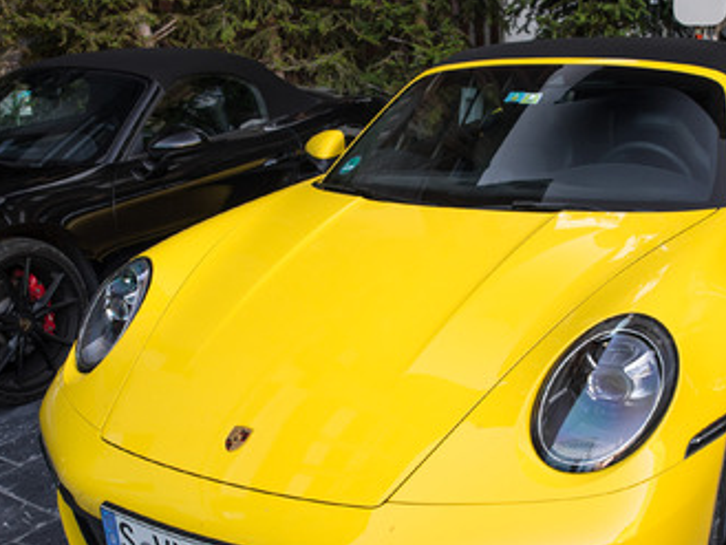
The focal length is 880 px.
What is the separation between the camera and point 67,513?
208 centimetres

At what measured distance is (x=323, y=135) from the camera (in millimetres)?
3244

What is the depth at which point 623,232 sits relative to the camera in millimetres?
2236

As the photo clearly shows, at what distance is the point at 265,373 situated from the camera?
1928 mm

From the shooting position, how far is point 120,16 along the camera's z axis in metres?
7.71

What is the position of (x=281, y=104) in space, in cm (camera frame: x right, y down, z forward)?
(-44, -90, 481)

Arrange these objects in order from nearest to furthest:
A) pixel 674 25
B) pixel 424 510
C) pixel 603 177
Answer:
1. pixel 424 510
2. pixel 603 177
3. pixel 674 25

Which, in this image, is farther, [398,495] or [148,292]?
[148,292]

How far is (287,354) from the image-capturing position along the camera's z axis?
6.47ft

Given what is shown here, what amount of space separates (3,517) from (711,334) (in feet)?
7.02

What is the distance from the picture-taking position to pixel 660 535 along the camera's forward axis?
158 centimetres

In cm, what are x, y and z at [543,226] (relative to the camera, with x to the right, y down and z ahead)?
(48, -12, 231)

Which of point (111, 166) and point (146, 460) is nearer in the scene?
point (146, 460)

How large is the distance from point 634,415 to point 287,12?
7247 millimetres

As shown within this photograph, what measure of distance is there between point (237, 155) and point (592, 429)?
121 inches

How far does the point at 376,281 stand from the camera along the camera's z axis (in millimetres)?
2168

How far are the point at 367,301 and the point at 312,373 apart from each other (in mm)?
282

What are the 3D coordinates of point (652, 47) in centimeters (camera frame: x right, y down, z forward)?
(97, -76, 296)

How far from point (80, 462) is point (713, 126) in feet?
6.41

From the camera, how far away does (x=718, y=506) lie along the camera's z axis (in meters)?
1.83

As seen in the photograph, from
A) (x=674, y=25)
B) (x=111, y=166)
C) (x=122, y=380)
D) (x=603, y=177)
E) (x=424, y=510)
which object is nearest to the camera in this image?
(x=424, y=510)

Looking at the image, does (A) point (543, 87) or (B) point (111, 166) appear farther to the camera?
(B) point (111, 166)

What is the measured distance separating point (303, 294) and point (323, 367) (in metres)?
0.33
